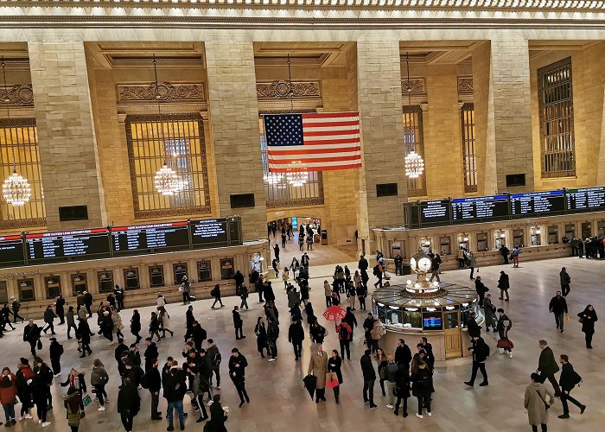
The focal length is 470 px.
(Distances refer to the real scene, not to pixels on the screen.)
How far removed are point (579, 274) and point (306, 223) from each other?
24.9 meters

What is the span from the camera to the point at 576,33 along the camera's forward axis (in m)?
22.9

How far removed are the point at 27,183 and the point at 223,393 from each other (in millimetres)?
14853

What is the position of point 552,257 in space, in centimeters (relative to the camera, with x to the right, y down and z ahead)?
(1112, 183, 2098)

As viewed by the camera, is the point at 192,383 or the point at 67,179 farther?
the point at 67,179

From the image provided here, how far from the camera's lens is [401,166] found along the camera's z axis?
70.1 feet

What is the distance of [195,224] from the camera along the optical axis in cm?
1750

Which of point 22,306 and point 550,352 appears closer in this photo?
point 550,352

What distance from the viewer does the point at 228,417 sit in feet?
27.2

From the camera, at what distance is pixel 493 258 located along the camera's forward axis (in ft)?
67.4

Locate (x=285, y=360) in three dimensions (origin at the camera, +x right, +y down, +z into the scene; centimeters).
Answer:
(-39, 332, 1083)

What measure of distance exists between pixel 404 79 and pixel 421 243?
12185 mm

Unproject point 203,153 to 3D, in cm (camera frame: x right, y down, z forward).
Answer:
(-545, -345, 2598)

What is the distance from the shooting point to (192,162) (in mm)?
25969

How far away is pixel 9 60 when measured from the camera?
2227cm

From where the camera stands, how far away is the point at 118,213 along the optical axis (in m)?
24.6

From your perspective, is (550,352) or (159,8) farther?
(159,8)

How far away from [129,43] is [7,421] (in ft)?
51.3

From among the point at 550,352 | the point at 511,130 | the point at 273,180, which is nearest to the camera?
the point at 550,352

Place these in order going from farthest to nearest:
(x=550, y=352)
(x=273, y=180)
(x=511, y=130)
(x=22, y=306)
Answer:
(x=273, y=180)
(x=511, y=130)
(x=22, y=306)
(x=550, y=352)

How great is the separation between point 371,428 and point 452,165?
2315 centimetres

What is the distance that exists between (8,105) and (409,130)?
70.5 ft

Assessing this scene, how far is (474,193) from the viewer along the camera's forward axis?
96.1 feet
